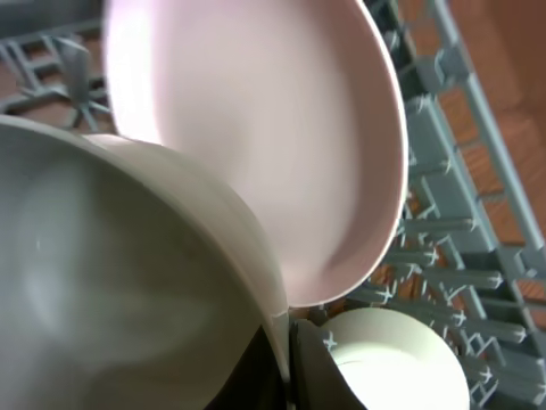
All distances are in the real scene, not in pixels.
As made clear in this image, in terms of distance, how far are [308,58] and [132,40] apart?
0.10 meters

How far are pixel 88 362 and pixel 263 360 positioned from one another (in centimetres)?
8.9

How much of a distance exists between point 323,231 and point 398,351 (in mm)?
102

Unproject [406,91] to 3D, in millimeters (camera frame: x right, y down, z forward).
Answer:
(127, -107, 343)

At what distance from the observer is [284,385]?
0.07m

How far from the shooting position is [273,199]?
20.2 centimetres

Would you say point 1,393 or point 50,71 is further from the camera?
point 50,71

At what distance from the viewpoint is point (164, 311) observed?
130 millimetres

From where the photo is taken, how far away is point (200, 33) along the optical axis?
0.19m

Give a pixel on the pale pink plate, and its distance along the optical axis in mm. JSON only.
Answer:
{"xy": [265, 125], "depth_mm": 192}

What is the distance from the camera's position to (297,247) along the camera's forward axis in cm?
19.3

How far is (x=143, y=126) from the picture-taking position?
8.86 inches

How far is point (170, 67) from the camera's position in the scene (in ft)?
0.69

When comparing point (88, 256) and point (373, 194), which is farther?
point (373, 194)

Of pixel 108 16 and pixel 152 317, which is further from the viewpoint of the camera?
pixel 108 16

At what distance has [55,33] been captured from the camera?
0.25m

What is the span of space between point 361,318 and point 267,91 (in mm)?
167

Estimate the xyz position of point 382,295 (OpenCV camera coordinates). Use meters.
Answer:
(0.087, 0.071, 0.288)

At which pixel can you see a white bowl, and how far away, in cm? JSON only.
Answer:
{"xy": [74, 262], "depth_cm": 12.5}
